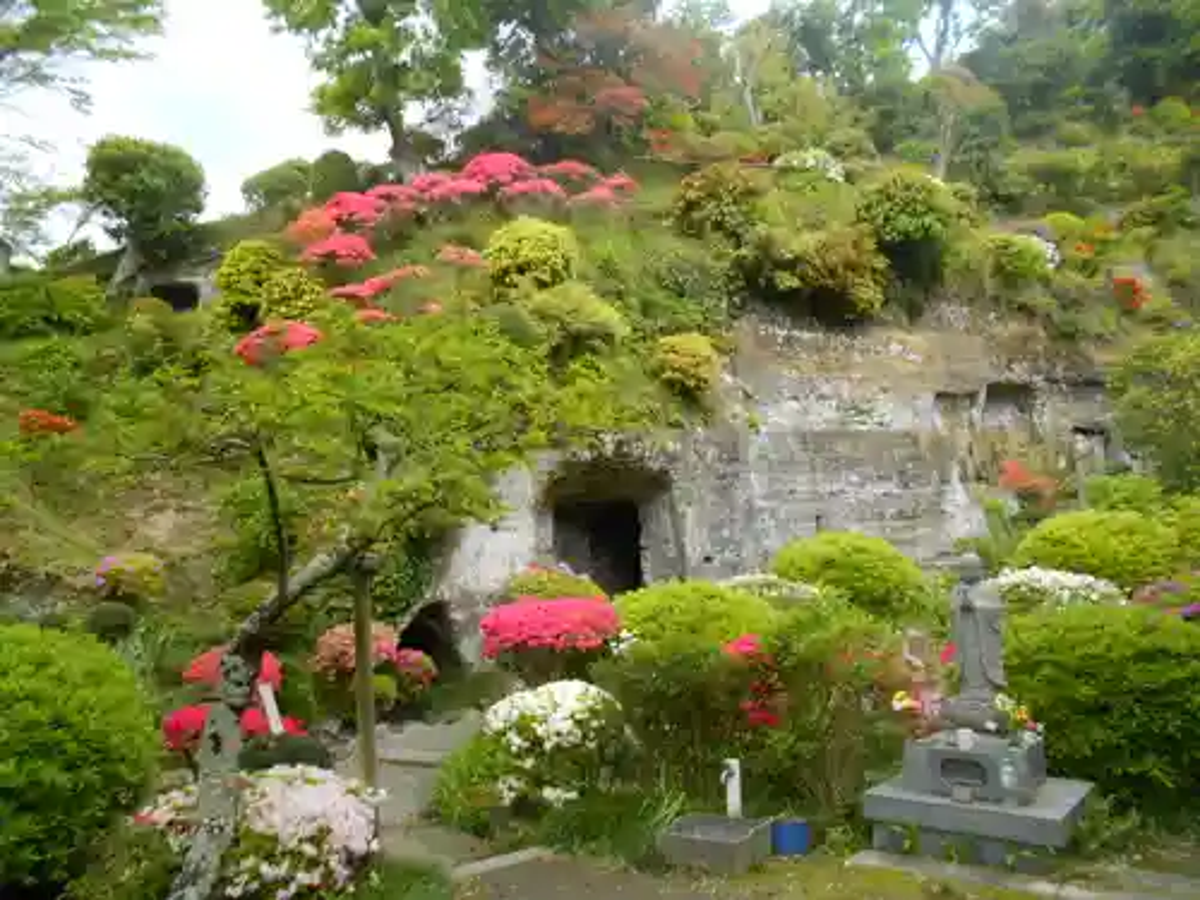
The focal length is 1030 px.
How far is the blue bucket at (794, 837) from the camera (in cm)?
747.7
